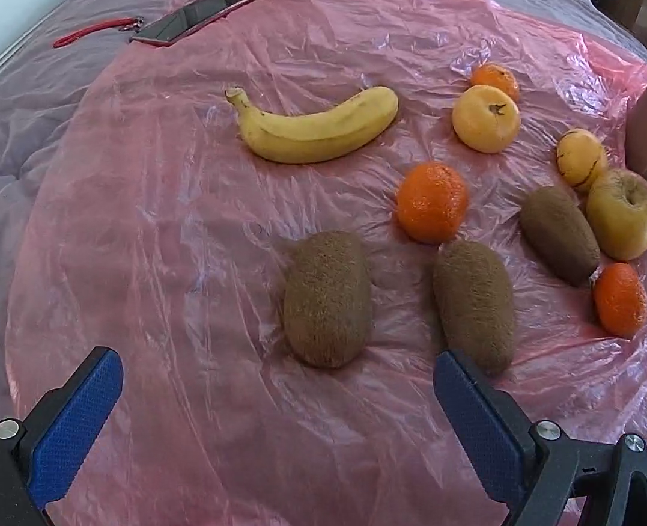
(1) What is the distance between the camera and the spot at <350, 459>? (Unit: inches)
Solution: roughly 5.4 in
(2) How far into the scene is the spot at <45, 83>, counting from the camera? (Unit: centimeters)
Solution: roughly 26.0 cm
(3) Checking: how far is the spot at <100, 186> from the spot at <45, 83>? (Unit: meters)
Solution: roughly 0.201 m
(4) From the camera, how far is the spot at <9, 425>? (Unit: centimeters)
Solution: roughly 5.5 cm
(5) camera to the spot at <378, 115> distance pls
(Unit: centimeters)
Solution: roughly 24.0 cm
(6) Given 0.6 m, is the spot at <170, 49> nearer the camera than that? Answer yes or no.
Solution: yes
